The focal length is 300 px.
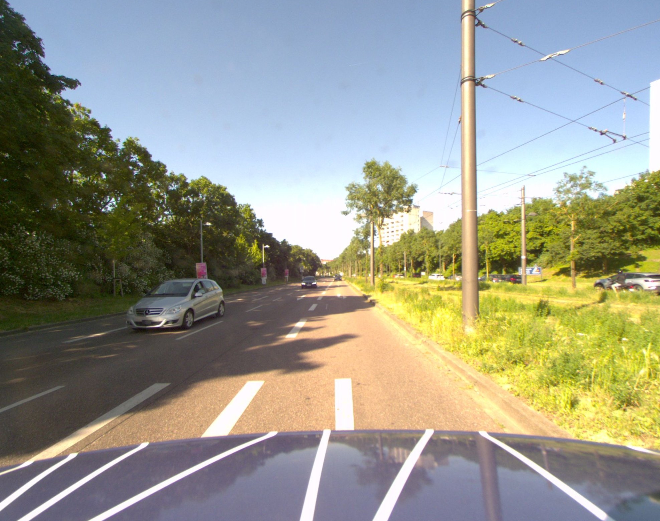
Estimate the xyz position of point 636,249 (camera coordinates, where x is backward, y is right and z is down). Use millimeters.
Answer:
(-38329, 38189, -1297)

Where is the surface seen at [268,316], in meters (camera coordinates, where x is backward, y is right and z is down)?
(-12.68, -2.61, 2.40)

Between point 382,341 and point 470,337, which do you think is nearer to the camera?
point 470,337

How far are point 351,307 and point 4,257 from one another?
1584 cm

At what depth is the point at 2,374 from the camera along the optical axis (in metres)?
5.66

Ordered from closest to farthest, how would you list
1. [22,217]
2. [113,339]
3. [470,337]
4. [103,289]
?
[470,337]
[113,339]
[22,217]
[103,289]

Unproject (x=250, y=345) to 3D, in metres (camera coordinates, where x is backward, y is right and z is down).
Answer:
(-7.48, -2.00, 2.14)

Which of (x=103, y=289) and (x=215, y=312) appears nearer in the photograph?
(x=215, y=312)

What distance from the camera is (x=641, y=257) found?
1422 inches

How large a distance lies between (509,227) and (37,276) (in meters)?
53.8

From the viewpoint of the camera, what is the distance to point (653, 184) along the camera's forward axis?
36.6 metres

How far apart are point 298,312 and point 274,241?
154 ft

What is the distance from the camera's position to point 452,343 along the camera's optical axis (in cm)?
572

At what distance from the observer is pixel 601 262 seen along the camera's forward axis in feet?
127

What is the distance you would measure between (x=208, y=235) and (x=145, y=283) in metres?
15.5

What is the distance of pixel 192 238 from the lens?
31.0 metres

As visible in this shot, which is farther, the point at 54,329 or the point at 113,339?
the point at 54,329

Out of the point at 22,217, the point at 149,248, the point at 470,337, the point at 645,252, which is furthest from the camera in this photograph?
the point at 645,252

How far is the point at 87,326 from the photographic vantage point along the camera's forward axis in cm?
1168

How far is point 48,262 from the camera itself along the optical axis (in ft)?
51.4

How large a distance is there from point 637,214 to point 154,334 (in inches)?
1966

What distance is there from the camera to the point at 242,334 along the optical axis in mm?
8850

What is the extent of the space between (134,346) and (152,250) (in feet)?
63.1
